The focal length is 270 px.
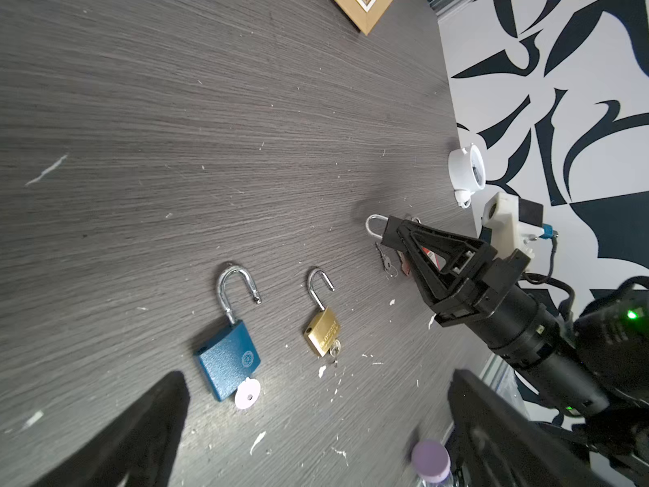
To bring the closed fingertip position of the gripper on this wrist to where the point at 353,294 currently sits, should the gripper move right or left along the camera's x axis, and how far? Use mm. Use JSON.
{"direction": "right", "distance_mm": 36}

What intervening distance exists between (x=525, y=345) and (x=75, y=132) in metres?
0.35

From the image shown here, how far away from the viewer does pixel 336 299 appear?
11.22 inches

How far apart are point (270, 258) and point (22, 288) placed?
0.478 ft

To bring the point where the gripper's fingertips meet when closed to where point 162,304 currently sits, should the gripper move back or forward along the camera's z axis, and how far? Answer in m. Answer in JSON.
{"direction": "forward", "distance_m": 0.077}

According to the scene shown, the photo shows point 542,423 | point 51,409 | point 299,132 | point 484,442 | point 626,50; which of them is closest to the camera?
point 484,442

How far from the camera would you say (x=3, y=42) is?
0.13 metres

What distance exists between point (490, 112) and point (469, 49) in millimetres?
146

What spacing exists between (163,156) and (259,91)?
0.11 m

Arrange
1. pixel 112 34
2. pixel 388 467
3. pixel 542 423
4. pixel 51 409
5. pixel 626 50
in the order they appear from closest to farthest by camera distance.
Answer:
1. pixel 51 409
2. pixel 112 34
3. pixel 388 467
4. pixel 542 423
5. pixel 626 50

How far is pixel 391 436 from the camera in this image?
32.6 cm

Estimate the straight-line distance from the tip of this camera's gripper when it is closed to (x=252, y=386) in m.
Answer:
0.13

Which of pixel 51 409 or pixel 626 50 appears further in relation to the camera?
pixel 626 50

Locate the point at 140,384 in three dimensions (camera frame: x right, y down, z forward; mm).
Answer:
(-109, 77, 161)

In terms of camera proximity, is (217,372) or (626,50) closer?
(217,372)

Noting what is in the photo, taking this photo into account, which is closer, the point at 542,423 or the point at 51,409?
the point at 51,409

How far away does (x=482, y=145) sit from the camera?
64.1 centimetres

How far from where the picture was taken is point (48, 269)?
5.38 inches

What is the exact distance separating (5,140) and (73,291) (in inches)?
3.05

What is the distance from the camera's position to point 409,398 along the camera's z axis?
0.36 meters

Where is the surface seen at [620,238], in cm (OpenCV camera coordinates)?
(54.9, -1.0, 52.1)

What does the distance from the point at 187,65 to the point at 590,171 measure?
27.41 inches

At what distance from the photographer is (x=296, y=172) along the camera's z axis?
0.858 ft

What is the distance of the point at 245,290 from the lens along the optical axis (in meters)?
0.21

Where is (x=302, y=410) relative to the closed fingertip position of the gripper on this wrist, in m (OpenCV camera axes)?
(-0.016, 0.088, 0.147)

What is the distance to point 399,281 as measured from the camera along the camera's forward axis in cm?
37.5

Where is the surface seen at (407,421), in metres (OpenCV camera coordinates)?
(0.103, 0.207, 0.352)
